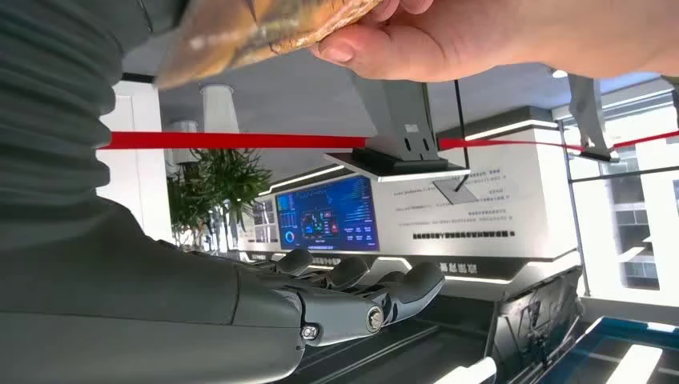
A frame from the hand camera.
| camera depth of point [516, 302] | 229 cm. |
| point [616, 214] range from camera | 429 cm. |
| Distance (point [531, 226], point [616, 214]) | 110 cm. |
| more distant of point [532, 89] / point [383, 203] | Point [383, 203]. |
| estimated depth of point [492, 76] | 317 cm. |
